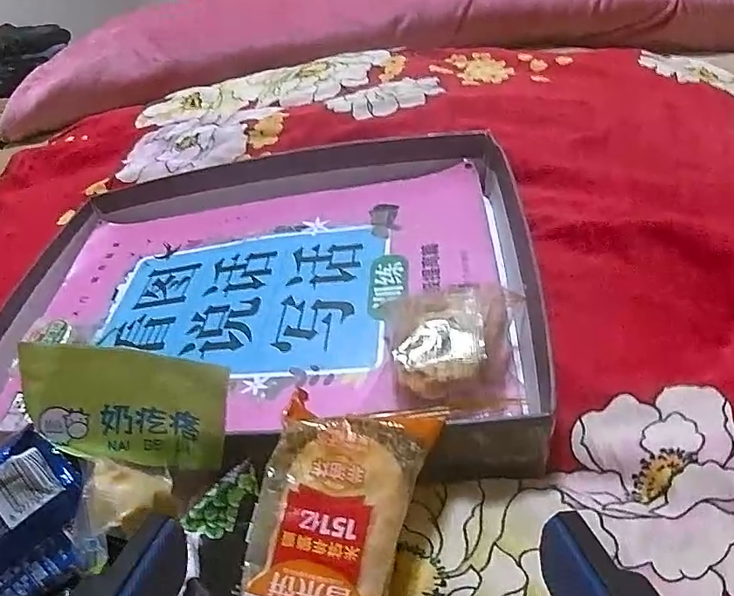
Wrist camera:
1. At what distance from the camera does the blue Oreo pack appear? Roughly is fine.
148 mm
2. So is the point at (79, 216) further from the camera than 600 mm, would you say? Return a boolean.
False
3. Find the shallow grey box and give the pixel.
(535, 322)
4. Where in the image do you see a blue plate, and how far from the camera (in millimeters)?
Not in the image
5. Between the green-labelled bag and the point at (713, 64), what's closest to the camera?
The green-labelled bag
